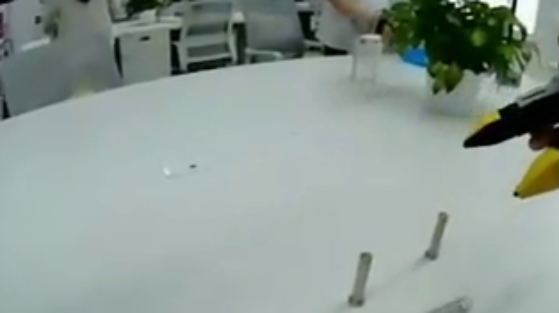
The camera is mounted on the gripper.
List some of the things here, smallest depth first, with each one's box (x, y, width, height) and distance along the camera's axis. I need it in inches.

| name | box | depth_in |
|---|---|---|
| metal cylinder | [349, 253, 23, 55] | 13.7 |
| office chair | [176, 0, 61, 71] | 107.7 |

